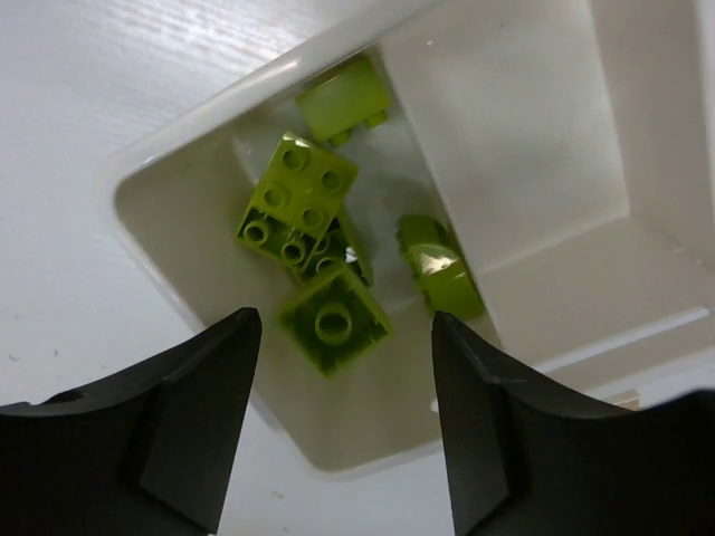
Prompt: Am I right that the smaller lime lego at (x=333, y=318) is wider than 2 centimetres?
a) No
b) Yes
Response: b

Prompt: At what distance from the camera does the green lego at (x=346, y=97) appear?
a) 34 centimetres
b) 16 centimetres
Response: b

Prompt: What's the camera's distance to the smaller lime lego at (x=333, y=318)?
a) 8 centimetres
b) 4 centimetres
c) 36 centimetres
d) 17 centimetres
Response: d

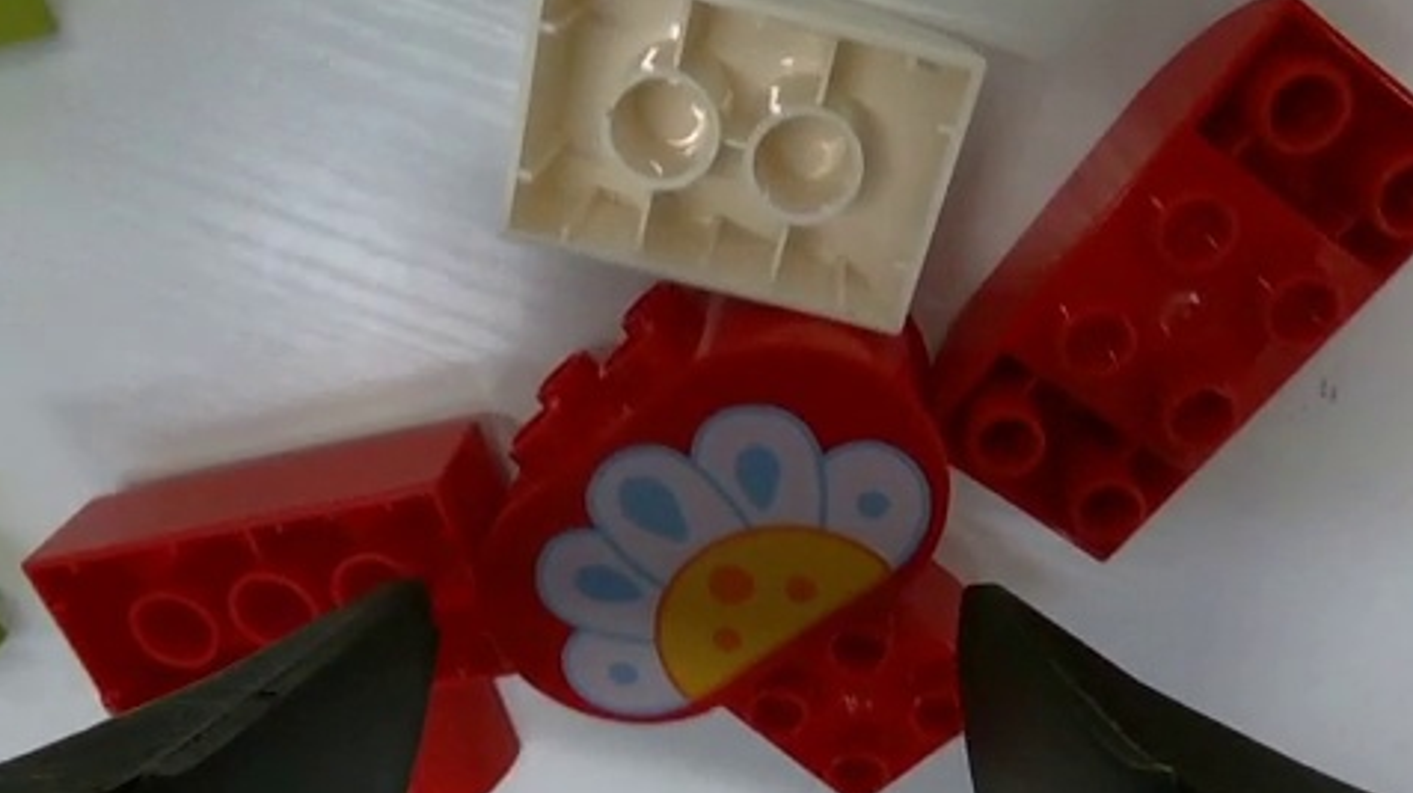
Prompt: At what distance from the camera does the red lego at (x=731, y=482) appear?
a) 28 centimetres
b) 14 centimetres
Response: b

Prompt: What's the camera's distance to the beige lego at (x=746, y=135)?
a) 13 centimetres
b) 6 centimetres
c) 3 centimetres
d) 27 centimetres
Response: a

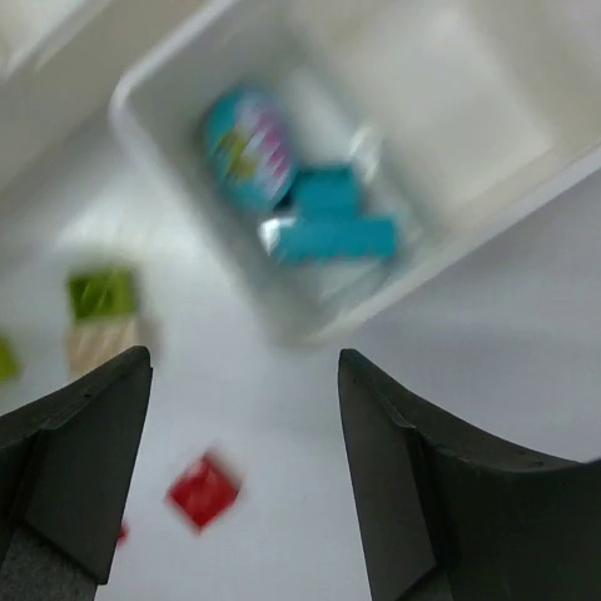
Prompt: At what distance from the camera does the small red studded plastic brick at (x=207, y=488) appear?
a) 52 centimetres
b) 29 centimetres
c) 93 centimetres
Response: b

